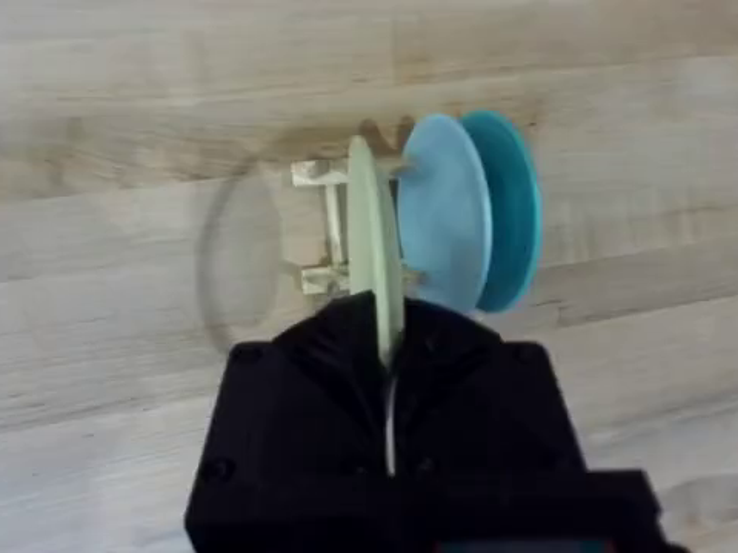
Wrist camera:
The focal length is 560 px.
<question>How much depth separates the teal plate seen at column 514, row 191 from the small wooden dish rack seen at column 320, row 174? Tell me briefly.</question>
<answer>It's 7.1 cm deeper.</answer>
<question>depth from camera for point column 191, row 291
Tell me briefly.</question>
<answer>Approximately 35.9 cm.</answer>
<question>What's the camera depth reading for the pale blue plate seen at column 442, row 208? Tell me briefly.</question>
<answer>The camera is 31.7 cm from the pale blue plate seen at column 442, row 208.</answer>
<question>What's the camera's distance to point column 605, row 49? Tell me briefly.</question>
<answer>Roughly 39.3 cm from the viewpoint.</answer>
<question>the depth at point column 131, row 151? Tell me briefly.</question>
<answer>About 34.6 cm.</answer>
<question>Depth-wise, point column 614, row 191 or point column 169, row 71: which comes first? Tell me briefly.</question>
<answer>Point column 169, row 71 is the nearer one.</answer>
